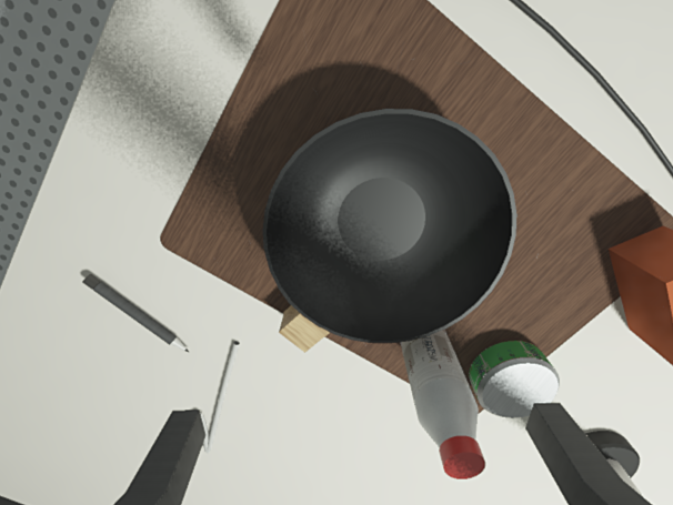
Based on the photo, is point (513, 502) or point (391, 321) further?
point (513, 502)

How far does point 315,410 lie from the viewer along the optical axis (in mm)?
432

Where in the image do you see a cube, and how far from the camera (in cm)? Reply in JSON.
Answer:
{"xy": [300, 330], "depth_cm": 33.7}

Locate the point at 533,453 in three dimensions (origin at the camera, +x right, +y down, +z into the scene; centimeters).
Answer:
(25.8, 26.3, 45.9)

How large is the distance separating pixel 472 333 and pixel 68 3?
1.167 m

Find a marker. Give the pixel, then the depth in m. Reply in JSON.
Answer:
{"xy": [132, 311], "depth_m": 0.363}

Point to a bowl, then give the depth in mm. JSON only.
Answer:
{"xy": [389, 225], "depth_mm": 324}

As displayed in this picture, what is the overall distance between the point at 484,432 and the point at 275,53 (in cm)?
48.1

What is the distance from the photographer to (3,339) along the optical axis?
1.291 ft

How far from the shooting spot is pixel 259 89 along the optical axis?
28.1cm

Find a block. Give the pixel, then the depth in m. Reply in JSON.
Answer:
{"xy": [659, 292], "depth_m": 0.289}

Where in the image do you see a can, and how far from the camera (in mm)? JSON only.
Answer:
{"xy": [513, 379], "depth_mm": 359}

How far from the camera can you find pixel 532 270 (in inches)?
13.59

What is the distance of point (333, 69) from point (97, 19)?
946mm

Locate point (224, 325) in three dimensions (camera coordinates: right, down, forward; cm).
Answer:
(-12.1, 7.9, 38.1)

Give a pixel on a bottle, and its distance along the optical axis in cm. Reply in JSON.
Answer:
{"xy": [444, 403], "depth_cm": 27.4}

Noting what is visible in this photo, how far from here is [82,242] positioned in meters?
0.342

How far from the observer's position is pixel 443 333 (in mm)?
354

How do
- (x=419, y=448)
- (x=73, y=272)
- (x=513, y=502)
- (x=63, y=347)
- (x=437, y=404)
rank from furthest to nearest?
(x=513, y=502)
(x=419, y=448)
(x=63, y=347)
(x=73, y=272)
(x=437, y=404)

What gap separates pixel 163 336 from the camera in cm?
37.4

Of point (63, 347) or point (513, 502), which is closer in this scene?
point (63, 347)

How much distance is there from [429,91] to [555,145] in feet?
0.391

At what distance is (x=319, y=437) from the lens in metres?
0.453
